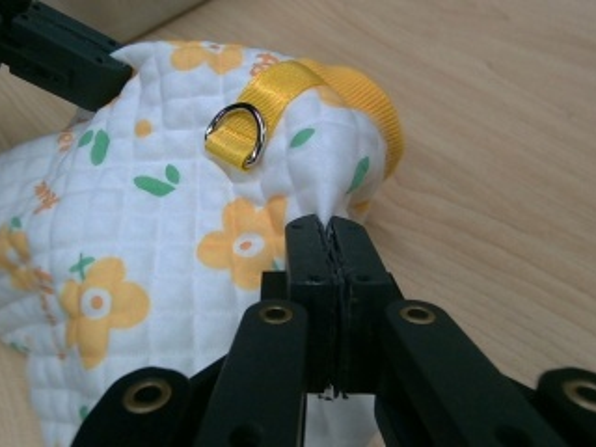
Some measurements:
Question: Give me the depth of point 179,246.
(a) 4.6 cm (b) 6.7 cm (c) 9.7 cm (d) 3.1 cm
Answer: c

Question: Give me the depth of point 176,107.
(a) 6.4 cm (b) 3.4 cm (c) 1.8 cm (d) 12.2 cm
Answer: d

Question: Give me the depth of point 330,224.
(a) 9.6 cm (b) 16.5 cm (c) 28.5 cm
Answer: a

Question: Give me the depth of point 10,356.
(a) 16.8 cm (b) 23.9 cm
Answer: a

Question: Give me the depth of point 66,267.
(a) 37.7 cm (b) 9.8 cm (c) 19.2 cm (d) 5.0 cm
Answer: b

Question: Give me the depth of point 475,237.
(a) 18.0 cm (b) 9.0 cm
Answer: a

